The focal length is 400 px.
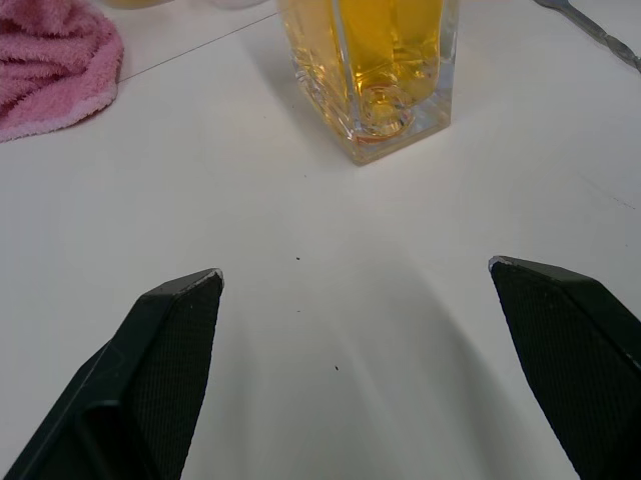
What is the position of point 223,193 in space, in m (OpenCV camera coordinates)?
(-0.046, -0.023, 0.197)

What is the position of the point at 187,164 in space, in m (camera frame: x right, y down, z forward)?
(-0.070, -0.041, 0.216)

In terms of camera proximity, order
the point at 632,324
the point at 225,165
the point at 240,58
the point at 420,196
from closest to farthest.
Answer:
1. the point at 632,324
2. the point at 420,196
3. the point at 225,165
4. the point at 240,58

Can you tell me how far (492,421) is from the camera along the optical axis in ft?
0.383

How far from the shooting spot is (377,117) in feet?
0.577

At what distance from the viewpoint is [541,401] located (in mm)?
79

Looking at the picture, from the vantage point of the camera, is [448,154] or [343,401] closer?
[343,401]

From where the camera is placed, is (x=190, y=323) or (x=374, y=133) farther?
(x=374, y=133)

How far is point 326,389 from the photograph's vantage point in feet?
0.434

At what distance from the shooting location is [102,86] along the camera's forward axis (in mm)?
270

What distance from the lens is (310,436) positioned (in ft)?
0.408

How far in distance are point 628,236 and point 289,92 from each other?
182mm

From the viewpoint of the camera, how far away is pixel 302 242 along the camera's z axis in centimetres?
17.0

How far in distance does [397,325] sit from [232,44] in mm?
241

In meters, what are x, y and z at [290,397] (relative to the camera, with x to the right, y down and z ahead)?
(-0.009, 0.053, 0.133)

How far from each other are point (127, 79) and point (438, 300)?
0.890 feet

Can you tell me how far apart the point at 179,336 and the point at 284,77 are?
8.21 inches

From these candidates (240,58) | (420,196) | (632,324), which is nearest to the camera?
(632,324)

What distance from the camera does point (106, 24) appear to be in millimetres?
317

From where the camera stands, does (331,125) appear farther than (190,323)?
Yes

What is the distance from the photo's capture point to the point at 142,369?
6.1cm

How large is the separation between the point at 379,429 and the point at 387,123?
126mm

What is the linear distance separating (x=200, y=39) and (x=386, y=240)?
23.7 centimetres
